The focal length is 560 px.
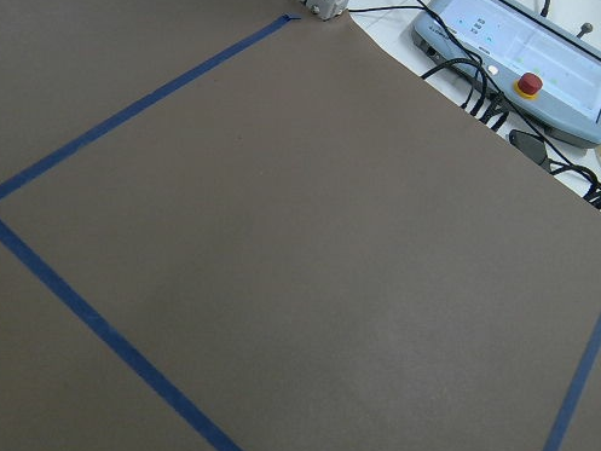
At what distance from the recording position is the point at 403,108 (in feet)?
1.771

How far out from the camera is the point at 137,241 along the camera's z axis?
383 millimetres

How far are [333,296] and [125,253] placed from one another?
0.148m

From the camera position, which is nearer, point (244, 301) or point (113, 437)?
point (113, 437)

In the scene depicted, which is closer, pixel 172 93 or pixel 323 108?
pixel 172 93

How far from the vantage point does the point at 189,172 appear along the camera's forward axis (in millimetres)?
426

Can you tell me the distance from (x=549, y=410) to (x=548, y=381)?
0.87 inches

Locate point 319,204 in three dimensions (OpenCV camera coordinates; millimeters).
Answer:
(15, -17, 448)

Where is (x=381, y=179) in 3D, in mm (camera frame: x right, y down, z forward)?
(70, -40, 482)

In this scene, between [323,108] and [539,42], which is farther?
[539,42]

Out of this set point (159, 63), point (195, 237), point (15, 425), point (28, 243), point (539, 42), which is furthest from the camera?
point (539, 42)

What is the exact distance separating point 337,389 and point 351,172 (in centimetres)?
18.7

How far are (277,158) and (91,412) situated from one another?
0.773 feet

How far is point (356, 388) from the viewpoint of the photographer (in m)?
0.375

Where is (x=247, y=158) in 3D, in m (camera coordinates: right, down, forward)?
(-0.043, -0.054, 0.450)

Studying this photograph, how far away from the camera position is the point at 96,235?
1.237ft

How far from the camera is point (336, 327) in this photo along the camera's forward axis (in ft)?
1.295

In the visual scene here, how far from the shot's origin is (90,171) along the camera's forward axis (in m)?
0.401

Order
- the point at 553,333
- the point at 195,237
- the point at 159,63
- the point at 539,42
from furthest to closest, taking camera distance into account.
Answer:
1. the point at 539,42
2. the point at 159,63
3. the point at 553,333
4. the point at 195,237

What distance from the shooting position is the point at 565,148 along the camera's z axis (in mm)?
747

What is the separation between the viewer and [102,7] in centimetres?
49.3

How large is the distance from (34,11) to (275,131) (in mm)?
229

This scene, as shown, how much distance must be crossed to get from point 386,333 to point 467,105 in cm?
42.0
